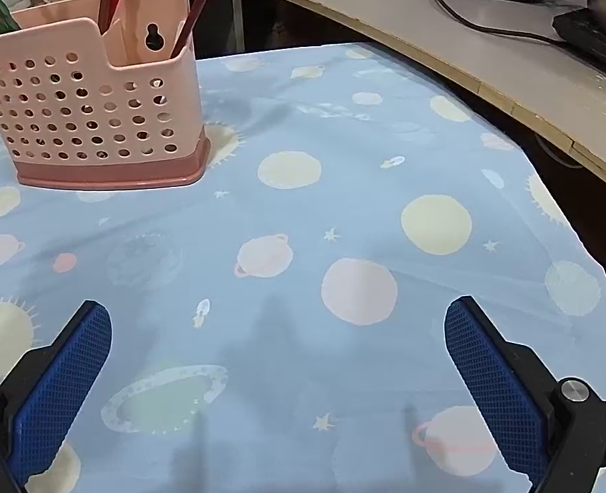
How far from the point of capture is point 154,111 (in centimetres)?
27.1

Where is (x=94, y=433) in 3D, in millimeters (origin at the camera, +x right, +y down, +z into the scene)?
(-111, 107, 192)

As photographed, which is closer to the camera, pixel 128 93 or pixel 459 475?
pixel 459 475

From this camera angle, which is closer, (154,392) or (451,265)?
(154,392)

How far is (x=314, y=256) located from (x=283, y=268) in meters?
0.02

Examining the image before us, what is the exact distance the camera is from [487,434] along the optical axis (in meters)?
0.20

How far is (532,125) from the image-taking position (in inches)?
13.69

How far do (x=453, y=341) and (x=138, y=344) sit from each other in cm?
18.5

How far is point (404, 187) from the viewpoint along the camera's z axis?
0.32 meters

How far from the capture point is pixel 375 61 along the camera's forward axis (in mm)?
465

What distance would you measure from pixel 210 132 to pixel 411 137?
18.4 cm

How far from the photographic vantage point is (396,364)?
0.738ft

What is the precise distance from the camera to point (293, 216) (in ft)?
0.97

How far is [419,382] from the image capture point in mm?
218

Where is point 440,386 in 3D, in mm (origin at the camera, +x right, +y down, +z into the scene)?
(77, 80, 216)

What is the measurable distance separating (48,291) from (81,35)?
17.5cm

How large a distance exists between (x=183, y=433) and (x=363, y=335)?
4.50 inches

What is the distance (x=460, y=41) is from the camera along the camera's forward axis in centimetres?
43.8

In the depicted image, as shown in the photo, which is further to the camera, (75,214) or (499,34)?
(499,34)

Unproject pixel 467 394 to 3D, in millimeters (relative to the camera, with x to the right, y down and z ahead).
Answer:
(92, 86, 211)

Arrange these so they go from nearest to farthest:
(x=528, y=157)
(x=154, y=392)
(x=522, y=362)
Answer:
(x=522, y=362) < (x=154, y=392) < (x=528, y=157)

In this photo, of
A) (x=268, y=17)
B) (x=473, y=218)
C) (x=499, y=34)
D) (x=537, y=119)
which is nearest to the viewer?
(x=473, y=218)

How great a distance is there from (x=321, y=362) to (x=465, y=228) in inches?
5.72
